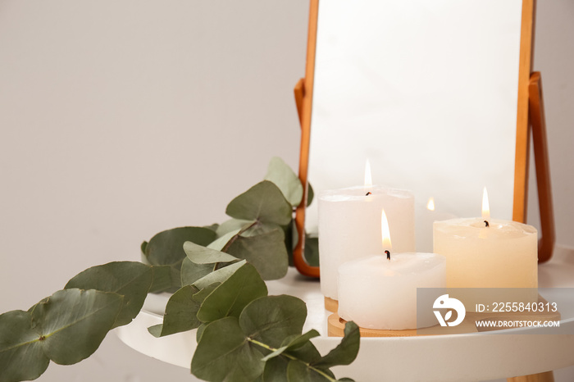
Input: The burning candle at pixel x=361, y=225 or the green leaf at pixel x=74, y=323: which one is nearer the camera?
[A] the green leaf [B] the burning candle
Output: A
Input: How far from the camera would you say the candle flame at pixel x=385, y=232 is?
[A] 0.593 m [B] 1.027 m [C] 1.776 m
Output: A
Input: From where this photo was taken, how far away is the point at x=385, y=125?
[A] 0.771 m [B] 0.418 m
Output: A
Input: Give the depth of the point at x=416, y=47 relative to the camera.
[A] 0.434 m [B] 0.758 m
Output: B
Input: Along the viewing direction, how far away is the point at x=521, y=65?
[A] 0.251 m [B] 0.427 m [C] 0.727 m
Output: C
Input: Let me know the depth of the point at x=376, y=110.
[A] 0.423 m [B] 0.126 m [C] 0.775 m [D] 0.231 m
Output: C
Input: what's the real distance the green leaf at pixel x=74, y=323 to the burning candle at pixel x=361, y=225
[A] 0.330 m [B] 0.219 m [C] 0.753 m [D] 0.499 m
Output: B
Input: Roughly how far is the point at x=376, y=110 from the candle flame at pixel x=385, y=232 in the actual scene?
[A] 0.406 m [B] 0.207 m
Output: B
